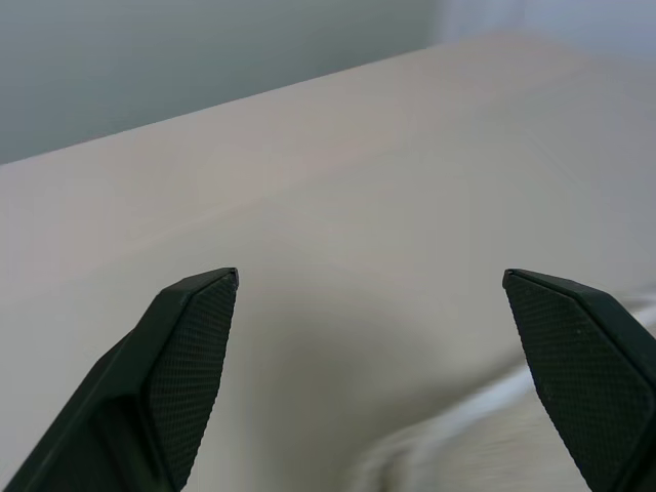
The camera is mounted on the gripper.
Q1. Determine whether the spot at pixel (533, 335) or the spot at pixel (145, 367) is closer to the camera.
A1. the spot at pixel (145, 367)

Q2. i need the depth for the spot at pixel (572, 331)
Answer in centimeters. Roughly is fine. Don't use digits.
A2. seven centimetres

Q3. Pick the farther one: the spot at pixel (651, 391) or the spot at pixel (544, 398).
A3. the spot at pixel (544, 398)

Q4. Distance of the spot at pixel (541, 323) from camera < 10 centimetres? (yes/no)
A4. yes

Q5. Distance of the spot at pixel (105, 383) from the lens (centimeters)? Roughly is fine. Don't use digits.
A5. six centimetres

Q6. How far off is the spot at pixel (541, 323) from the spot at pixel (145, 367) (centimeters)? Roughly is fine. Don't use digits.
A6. eight centimetres

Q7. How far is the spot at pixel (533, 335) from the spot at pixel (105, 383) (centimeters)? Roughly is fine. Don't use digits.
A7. eight centimetres

